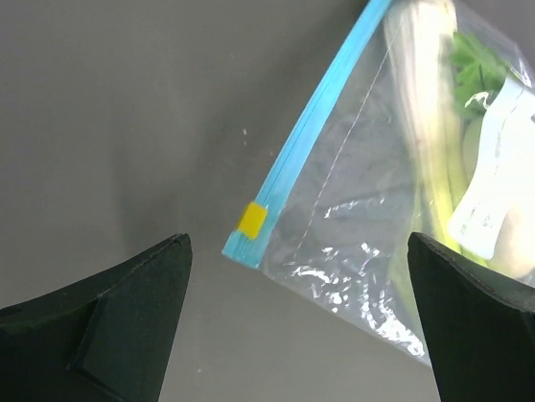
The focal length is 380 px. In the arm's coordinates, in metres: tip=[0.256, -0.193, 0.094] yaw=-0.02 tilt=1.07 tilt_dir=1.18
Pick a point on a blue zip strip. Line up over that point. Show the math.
Blue zip strip: pixel (244, 250)
Going straight down, the gripper lands at: (261, 240)
Error right in the image ≈ -0.007 m
Error up in the image ≈ -0.005 m
Image right, in the arm's axes = (cos(yaw), sin(yaw)) = (cos(-0.02), sin(-0.02)) = (1.000, -0.020)
Image up, in the arm's axes = (-sin(yaw), cos(yaw)) = (0.020, 1.000)
Move = error right * image right + error up * image up = -0.007 * (1.000, -0.020) + (-0.005) * (0.020, 1.000) = (-0.007, -0.005) m
New position = tip + move = (0.256, -0.193) + (-0.007, -0.005) = (0.249, -0.198) m
Distance to move = sqrt((-0.007)^2 + (-0.005)^2) = 0.009 m
Lined up before moving (within 0.02 m)? 0.009 < 0.02, so yes
